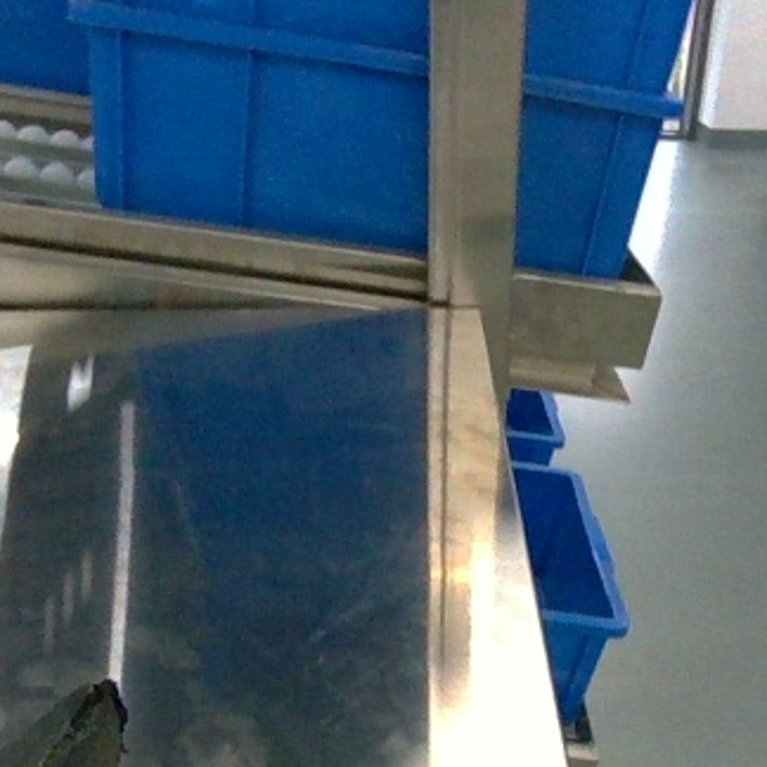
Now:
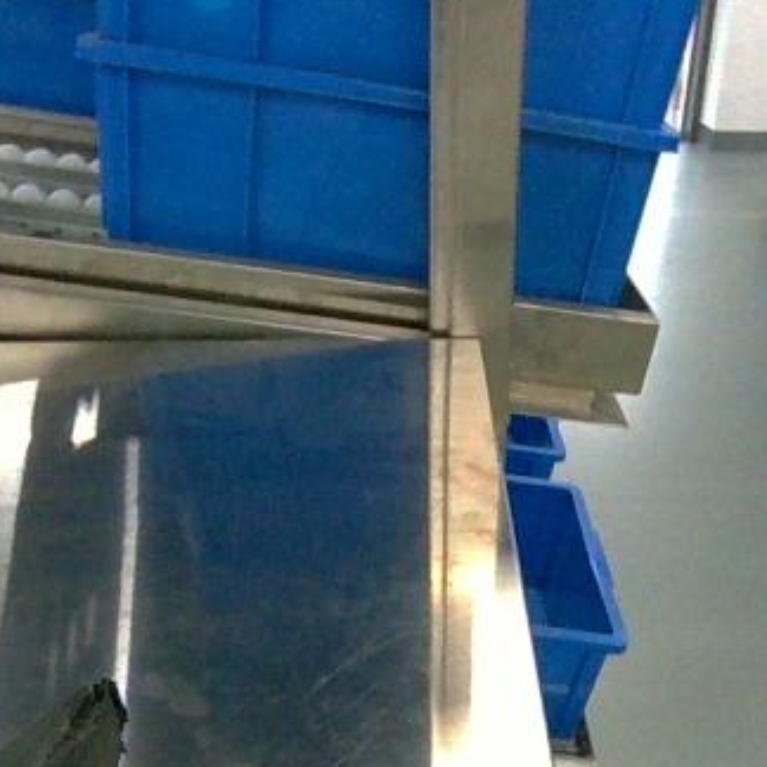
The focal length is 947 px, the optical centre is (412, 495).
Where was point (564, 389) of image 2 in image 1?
[565, 364]
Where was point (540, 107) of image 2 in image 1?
[542, 73]
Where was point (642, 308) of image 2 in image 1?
[645, 281]
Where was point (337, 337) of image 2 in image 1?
[334, 307]
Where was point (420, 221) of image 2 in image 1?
[419, 191]
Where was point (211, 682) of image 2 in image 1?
[203, 637]
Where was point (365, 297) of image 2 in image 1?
[363, 267]
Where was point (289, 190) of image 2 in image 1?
[286, 159]
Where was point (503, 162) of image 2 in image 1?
[503, 126]
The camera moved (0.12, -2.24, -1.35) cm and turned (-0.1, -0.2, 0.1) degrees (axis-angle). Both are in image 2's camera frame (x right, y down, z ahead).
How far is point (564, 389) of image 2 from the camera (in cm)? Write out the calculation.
In image 1: (565, 364)
Lens distortion: small
Corrected for the turn = (565, 364) rotated by (0.1, 0.2, -0.1) degrees = (568, 362)
Parallax in y = 362 - 389 = -27 px
Pixels from centre = 362 - 495 = -133 px
Depth = (focal length * move down - pixels from centre * move ahead) / parallax = (947 * (-2.24) - (-133) * (-1.35)) / (-27) = (-2121.28 - 179.55) / (-27) = -2300.83 / (-27) = 85.2 cm
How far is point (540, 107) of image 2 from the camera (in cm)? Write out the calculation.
In image 1: (542, 73)
Lens distortion: small
Corrected for the turn = (542, 73) rotated by (0.1, 0.2, -0.1) degrees = (545, 71)
Parallax in y = 71 - 107 = -36 px
Pixels from centre = 71 - 495 = -424 px
Depth = (focal length * move down - pixels from centre * move ahead) / parallax = (947 * (-2.24) - (-424) * (-1.35)) / (-36) = (-2121.28 - 572.4) / (-36) = -2693.68 / (-36) = 74.8 cm
